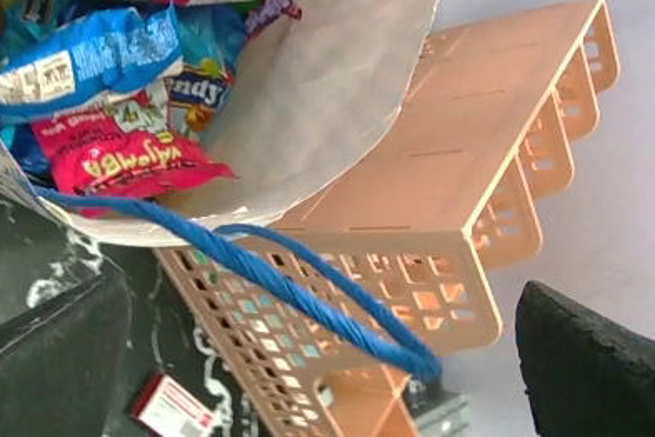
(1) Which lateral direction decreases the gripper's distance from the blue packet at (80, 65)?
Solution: Left.
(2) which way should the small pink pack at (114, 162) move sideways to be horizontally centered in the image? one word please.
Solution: Right.
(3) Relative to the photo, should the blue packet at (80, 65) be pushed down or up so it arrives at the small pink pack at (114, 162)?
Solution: Down.
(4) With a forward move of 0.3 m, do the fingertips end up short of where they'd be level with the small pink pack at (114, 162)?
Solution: No.
